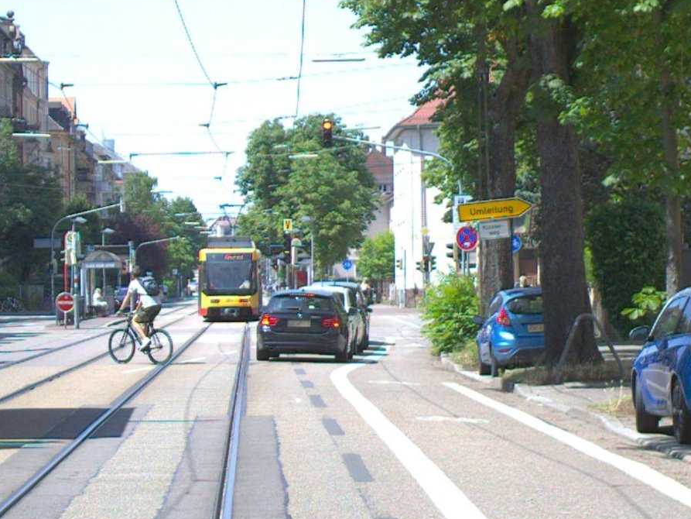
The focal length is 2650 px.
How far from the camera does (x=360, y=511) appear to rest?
17.0 meters

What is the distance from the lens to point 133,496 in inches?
705

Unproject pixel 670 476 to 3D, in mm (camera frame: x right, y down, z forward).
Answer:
(2462, 1634, 20098)

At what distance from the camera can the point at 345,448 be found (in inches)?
905

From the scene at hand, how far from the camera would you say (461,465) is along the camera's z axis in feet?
68.7

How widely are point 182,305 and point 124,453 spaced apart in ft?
89.5

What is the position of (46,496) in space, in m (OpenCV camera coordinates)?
(-2.04, 1.60, 17.99)

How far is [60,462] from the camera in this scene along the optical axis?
21.4 meters

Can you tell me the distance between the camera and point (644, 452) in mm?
23212

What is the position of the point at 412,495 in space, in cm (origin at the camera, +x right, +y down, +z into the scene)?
(47, 161, 1831)

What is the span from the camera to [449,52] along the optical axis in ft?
194

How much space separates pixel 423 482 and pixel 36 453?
15.0ft

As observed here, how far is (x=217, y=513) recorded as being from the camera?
1642 cm

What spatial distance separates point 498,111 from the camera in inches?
2296
